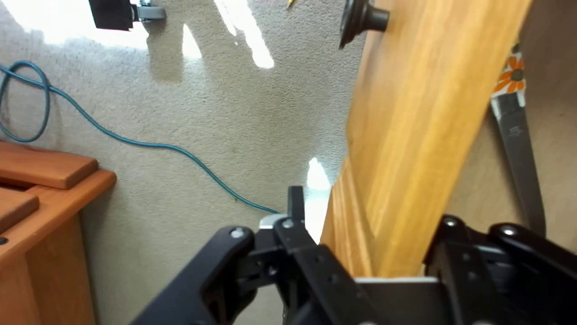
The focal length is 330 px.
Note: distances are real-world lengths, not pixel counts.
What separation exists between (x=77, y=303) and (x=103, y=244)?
171 millimetres

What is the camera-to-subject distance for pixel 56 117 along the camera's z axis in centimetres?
85.3

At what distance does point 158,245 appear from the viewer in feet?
3.29

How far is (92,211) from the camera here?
38.07 inches

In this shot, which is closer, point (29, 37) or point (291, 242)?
point (291, 242)

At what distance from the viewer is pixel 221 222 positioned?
37.51 inches

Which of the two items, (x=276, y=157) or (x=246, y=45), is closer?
(x=246, y=45)

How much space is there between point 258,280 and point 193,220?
0.89 meters

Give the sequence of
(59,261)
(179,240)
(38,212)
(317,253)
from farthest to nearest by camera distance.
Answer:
(179,240)
(59,261)
(38,212)
(317,253)

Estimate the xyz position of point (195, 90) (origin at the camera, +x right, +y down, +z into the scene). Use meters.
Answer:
(-0.231, -0.181, 0.800)

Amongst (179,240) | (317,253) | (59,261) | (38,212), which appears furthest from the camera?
(179,240)

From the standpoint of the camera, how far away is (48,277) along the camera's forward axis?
0.81 meters

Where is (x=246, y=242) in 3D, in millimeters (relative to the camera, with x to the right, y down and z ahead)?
(-15, 26, 113)

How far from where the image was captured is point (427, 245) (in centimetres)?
11.4

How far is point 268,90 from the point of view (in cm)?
78.9

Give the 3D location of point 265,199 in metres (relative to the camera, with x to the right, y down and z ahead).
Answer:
(-0.069, 0.096, 0.912)

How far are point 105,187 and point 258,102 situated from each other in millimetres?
472

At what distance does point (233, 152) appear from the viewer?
2.825 ft

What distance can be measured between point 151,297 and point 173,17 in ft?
2.86

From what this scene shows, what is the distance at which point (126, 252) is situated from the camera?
102.2 cm

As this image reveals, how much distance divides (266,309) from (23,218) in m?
0.71

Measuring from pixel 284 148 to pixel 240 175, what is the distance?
0.476ft

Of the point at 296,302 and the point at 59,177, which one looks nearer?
the point at 296,302
